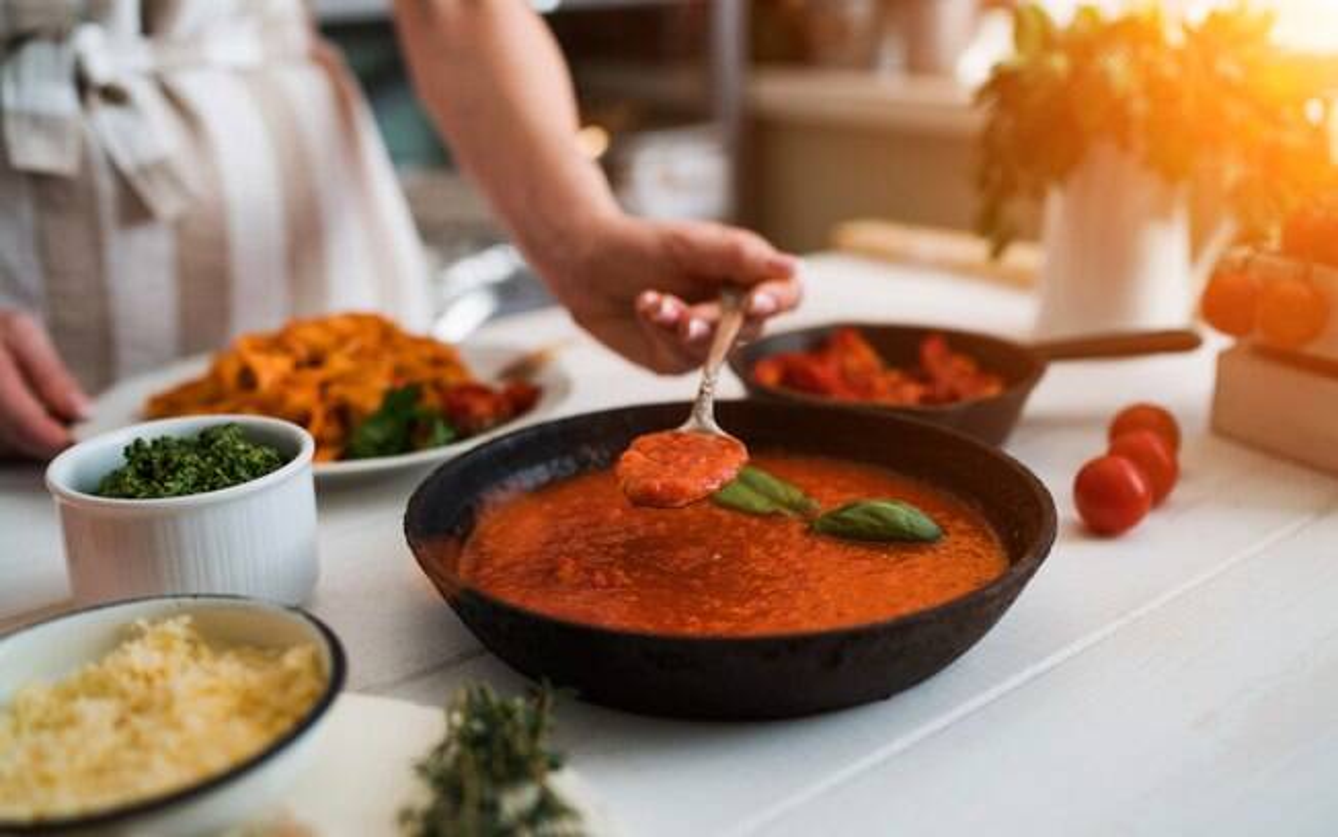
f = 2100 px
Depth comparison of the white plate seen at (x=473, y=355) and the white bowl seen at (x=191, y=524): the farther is the white plate.
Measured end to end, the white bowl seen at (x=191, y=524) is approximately 10 centimetres.
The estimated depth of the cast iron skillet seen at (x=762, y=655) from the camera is 75 centimetres.
